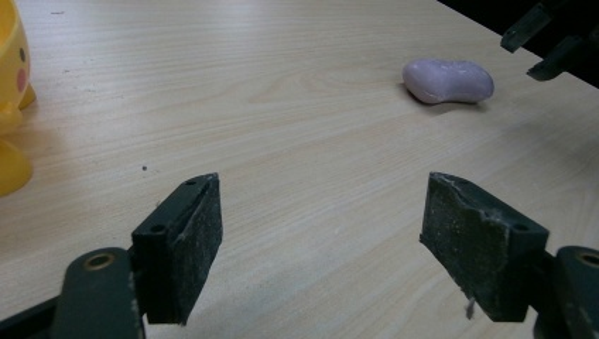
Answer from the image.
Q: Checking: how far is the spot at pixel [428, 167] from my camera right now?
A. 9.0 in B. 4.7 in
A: A
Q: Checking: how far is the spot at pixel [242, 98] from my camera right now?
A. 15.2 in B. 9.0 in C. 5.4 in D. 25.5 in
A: B
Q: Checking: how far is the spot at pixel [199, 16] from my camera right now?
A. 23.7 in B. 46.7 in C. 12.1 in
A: C
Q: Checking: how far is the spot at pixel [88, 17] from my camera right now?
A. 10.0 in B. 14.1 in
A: A
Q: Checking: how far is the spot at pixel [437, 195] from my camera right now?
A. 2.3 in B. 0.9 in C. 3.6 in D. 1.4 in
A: C
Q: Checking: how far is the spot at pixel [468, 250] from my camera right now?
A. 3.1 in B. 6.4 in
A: A
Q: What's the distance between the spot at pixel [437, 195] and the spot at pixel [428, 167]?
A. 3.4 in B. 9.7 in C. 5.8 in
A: C
